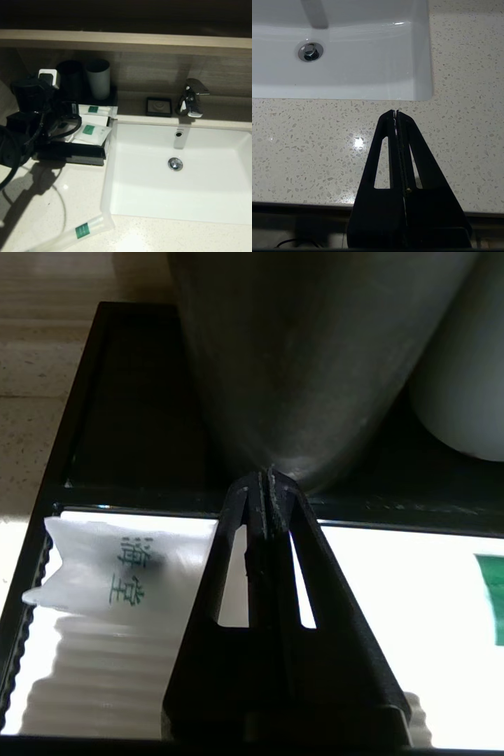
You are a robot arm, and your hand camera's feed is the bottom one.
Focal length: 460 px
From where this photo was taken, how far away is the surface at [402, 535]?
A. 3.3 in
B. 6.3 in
B.
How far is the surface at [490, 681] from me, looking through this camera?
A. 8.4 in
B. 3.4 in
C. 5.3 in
C.
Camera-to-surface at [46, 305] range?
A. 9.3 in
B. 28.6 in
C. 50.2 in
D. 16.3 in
A.
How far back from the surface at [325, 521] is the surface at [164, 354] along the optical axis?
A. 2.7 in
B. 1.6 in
B.
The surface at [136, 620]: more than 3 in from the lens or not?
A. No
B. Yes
B.
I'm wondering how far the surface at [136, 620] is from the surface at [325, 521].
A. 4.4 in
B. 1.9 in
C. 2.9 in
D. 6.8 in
C.
